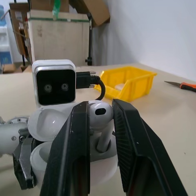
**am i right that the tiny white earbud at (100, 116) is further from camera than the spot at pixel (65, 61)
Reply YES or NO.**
NO

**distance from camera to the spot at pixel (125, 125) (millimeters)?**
70 millimeters

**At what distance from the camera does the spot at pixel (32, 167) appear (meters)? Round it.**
0.11 meters

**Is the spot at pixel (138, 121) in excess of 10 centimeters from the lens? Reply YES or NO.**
NO

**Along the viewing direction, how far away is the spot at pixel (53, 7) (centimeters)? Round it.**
100 centimeters

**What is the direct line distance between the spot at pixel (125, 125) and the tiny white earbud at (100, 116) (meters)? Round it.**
0.02 meters

